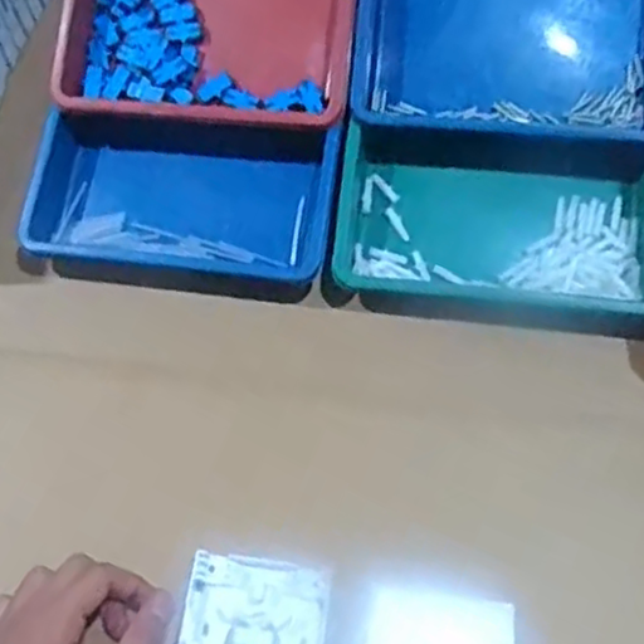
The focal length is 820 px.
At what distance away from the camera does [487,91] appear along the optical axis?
25.53 inches

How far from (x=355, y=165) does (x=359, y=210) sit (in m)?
0.035

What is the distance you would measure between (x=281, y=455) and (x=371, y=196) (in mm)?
212

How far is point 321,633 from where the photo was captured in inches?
20.13

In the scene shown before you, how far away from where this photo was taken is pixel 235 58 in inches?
25.97

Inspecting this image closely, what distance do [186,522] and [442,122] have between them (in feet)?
1.177

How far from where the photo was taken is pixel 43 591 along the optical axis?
0.494m

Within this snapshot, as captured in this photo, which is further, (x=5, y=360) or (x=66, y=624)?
(x=5, y=360)

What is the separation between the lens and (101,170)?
0.659 metres

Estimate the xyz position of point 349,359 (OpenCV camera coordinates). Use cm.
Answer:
(2.0, 2.7, 62.7)

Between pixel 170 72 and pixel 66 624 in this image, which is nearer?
pixel 66 624

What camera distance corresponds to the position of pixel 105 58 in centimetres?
66.2

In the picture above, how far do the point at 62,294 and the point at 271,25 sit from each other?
275 millimetres

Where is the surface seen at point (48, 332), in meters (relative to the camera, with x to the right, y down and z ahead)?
(-0.207, 0.008, 0.614)

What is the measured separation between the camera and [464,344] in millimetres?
620

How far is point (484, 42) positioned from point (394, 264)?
8.21 inches

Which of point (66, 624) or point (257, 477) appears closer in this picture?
point (66, 624)

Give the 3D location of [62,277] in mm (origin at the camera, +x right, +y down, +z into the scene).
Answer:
(-204, -35, 635)

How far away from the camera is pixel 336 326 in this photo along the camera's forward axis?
62.6cm

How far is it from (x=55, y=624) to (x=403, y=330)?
31.1 centimetres

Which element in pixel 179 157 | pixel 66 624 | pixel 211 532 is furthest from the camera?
pixel 179 157

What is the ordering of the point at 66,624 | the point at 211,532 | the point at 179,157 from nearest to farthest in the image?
the point at 66,624 < the point at 211,532 < the point at 179,157

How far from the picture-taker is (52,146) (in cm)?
64.2
